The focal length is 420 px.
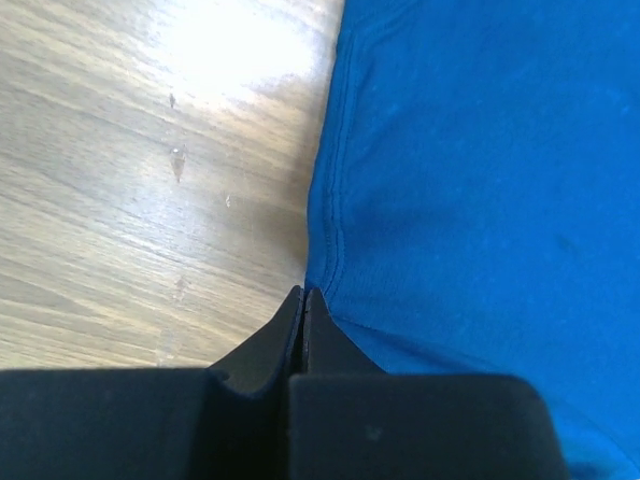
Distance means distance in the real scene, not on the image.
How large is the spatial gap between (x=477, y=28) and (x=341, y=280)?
124 mm

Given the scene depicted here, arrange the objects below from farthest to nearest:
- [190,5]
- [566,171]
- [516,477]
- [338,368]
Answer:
[566,171] → [190,5] → [338,368] → [516,477]

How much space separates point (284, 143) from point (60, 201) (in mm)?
100

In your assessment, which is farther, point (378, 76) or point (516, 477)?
point (378, 76)

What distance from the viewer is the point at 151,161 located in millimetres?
181

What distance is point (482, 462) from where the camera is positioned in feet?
0.095

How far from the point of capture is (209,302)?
20.3 centimetres

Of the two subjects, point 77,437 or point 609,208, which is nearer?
point 77,437

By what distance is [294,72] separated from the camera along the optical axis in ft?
0.579

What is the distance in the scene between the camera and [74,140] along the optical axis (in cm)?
17.5

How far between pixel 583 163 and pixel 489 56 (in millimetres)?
69

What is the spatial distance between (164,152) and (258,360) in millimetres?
127

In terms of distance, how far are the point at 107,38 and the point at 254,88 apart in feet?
0.196

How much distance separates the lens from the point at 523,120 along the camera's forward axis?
0.189 metres

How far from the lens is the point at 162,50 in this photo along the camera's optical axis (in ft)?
0.553

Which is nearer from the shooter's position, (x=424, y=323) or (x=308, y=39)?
(x=308, y=39)

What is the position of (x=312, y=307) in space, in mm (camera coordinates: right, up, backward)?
(-2, -19, -120)

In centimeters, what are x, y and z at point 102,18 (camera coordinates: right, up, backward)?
(-8.4, 8.6, -16.3)

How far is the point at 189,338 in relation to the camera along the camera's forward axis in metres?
0.208

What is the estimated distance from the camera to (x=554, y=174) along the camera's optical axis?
19.7cm

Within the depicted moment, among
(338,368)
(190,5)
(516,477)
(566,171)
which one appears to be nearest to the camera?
(516,477)

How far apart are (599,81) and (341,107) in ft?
0.390

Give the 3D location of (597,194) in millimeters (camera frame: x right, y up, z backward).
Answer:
(135, 22, -203)
